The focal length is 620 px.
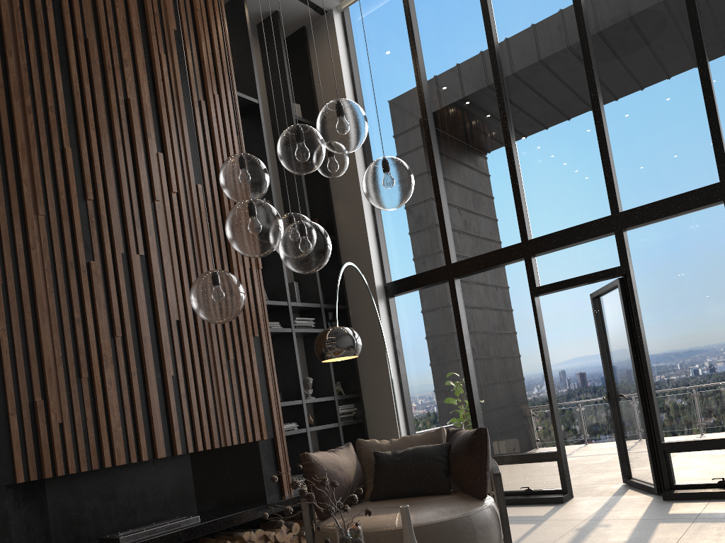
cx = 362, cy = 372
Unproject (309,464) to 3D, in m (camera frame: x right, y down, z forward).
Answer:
(-0.39, 0.68, 4.55)

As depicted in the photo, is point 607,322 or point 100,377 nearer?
point 100,377

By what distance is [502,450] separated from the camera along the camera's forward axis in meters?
6.37

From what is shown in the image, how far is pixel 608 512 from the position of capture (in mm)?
5098

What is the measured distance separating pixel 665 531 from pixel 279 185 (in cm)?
525

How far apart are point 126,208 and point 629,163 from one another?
4.31 m

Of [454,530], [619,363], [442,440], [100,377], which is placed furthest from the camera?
[619,363]

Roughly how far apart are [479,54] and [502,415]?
12.1 feet

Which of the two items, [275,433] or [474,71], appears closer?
[275,433]

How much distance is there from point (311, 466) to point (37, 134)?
10.1ft

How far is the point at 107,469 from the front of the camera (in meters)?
4.90

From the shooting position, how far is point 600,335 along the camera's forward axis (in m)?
6.31

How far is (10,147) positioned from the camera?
4.23 m

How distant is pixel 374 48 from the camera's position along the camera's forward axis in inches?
280

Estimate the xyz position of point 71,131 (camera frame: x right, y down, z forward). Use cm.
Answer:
(-217, -180, 463)

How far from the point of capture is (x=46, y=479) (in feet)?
14.8

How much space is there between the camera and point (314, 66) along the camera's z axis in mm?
7322

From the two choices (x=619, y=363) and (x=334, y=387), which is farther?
(x=334, y=387)

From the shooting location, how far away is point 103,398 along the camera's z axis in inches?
177

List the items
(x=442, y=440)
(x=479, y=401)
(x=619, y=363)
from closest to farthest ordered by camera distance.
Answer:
(x=442, y=440) < (x=619, y=363) < (x=479, y=401)

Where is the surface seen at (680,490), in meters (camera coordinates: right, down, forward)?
(2.69, 1.00, 5.24)

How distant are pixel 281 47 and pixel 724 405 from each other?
5849mm

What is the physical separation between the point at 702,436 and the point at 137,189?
16.8ft
